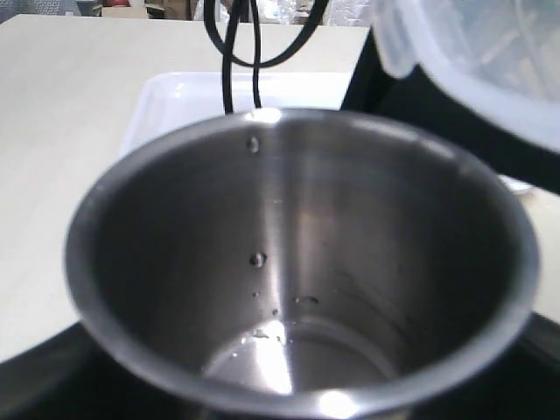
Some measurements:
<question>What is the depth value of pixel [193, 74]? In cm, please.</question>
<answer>38.2 centimetres</answer>
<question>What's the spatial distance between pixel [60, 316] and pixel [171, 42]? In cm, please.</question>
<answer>39.4 centimetres</answer>
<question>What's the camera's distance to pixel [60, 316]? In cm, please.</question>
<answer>18.2 centimetres</answer>
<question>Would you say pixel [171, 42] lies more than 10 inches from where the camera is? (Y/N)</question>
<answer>Y</answer>
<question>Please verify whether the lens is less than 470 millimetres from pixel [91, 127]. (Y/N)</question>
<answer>Y</answer>
